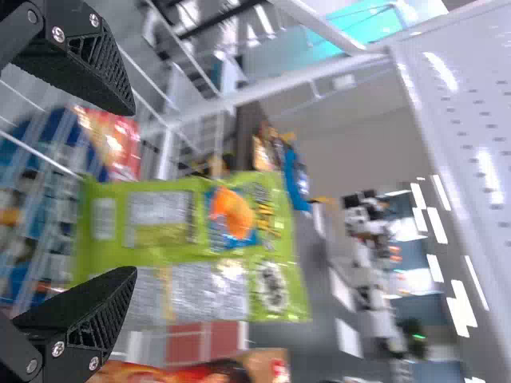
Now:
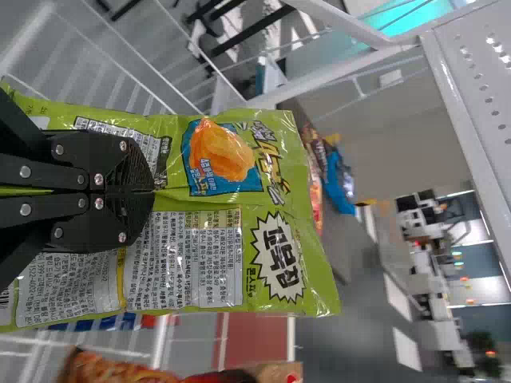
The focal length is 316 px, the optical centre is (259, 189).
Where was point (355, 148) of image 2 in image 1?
[309, 147]
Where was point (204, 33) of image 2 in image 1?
[159, 21]
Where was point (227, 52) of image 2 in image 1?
[183, 42]
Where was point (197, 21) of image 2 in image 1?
[151, 7]
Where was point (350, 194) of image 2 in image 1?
[303, 191]
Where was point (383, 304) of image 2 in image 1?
[329, 297]
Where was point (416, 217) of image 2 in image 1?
[359, 214]
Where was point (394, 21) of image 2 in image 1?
[348, 28]
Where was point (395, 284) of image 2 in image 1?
[340, 278]
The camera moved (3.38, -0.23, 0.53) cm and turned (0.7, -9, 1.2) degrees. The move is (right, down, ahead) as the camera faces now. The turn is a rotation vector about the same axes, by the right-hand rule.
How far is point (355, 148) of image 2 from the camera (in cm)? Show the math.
Match in image 1: (309, 147)
Lens distortion: small
Corrected for the turn = (309, 147) rotated by (-0.7, 9, -1.2) degrees = (361, 148)
Disparity in x = 361 - 355 = 6 px, too small to triangulate
Depth by eye: about 191.7 cm
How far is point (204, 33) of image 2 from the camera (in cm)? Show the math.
Match in image 1: (159, 21)
Lens distortion: small
Corrected for the turn = (159, 21) rotated by (-0.7, 9, -1.2) degrees = (209, 33)
Disparity in x = 209 - 204 = 5 px, too small to triangulate
Depth by eye: about 240.4 cm
